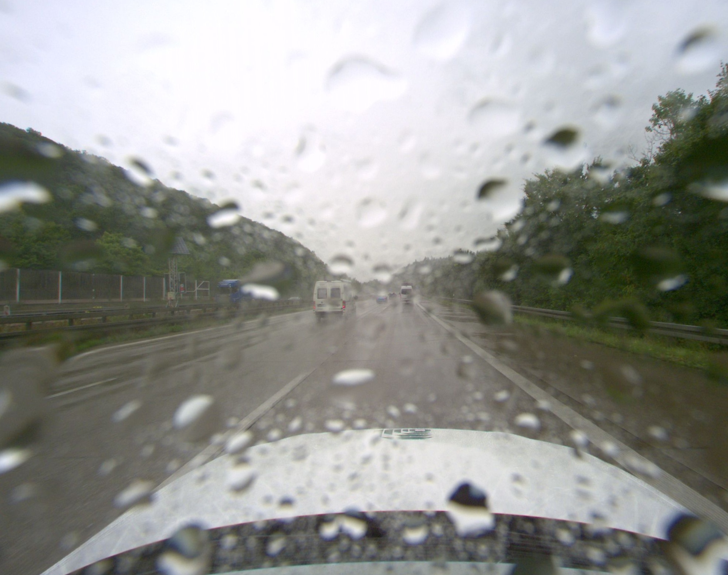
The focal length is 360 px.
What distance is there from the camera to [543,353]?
28.0 ft

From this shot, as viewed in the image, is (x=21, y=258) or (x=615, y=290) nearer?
(x=615, y=290)

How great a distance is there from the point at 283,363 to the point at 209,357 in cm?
257

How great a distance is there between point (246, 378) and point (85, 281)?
47.2 metres

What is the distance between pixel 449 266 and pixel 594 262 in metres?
55.0

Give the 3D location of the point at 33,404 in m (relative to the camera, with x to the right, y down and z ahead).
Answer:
(-5.00, 1.76, 5.97)

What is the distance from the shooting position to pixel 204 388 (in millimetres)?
6456

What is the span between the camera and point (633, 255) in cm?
1423

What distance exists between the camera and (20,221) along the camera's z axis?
38.5m

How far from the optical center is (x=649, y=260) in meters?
13.1

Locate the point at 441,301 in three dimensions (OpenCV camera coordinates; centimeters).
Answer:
(1219, 216, 5412)

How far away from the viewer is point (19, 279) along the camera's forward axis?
37013 mm

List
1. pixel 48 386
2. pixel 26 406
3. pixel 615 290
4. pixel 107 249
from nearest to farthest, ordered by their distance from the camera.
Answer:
1. pixel 26 406
2. pixel 48 386
3. pixel 615 290
4. pixel 107 249

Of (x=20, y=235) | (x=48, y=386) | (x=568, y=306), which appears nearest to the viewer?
(x=48, y=386)

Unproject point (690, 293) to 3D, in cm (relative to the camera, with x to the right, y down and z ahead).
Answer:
(1128, 22, 1135)

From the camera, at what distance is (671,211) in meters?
14.8

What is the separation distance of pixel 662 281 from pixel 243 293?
1997 inches

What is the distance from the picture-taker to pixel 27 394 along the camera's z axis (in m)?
6.69

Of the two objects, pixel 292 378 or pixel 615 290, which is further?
pixel 615 290

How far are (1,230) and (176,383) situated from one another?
42847 millimetres

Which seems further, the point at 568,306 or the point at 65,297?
the point at 65,297

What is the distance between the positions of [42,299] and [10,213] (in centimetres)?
833

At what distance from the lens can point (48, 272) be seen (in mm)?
39921
